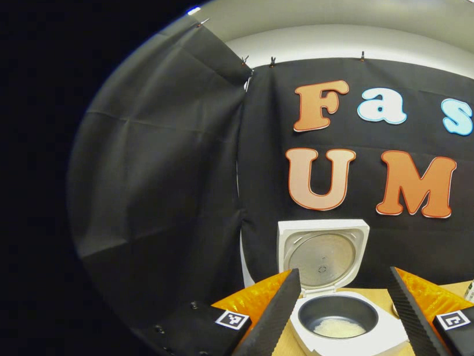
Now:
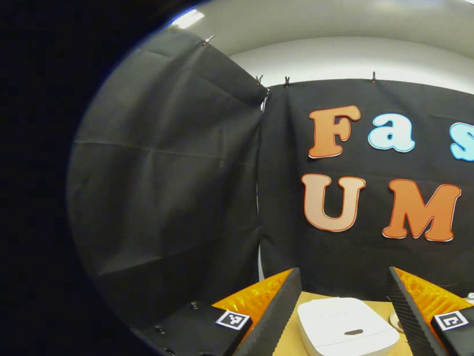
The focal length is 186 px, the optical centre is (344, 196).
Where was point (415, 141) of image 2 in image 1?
[406, 114]
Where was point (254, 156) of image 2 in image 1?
[235, 134]
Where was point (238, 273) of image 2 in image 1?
[219, 260]
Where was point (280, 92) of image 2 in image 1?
[265, 71]
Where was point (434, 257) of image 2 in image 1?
[432, 235]
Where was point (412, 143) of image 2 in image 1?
[403, 116]
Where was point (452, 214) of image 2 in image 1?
[448, 189]
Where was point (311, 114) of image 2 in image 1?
[297, 90]
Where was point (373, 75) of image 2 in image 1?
[362, 54]
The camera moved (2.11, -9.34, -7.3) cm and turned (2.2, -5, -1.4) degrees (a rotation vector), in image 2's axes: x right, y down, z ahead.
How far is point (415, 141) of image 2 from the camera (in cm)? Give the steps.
Same point in image 1: (406, 114)
Lens distortion: too large to triangulate
Depth by eye ≈ 78.9 cm
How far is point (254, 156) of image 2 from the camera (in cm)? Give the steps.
Same point in image 1: (235, 134)
Lens distortion: too large to triangulate
Depth by eye ≈ 90.0 cm
